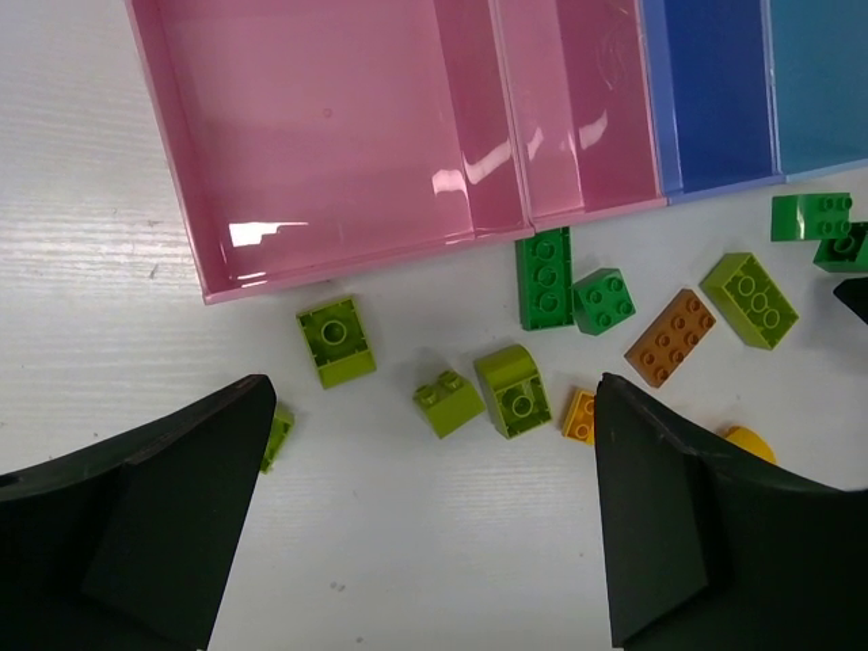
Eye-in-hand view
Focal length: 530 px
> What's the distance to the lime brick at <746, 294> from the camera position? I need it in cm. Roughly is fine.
35 centimetres
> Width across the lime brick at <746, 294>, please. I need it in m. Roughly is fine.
0.04 metres
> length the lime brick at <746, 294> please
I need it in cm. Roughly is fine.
7 centimetres
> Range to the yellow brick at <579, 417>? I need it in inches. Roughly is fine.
13 inches
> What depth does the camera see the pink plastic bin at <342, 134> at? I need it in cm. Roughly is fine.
29 centimetres
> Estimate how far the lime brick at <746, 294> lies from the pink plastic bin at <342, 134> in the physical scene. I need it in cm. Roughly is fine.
28 centimetres
